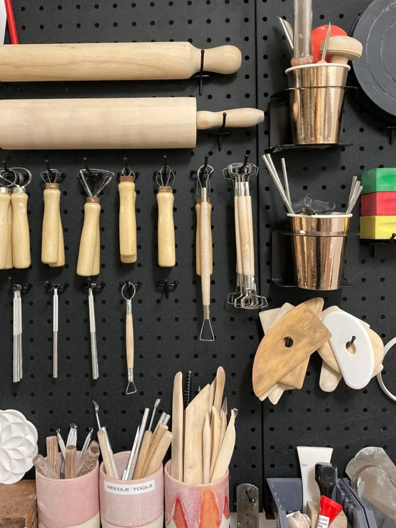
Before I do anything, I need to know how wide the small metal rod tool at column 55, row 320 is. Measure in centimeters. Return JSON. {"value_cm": 0.6}
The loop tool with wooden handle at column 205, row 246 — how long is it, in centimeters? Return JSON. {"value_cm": 23.5}
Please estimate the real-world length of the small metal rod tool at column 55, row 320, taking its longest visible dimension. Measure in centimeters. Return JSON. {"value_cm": 13.0}
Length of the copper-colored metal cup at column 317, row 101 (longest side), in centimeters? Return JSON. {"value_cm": 10.2}
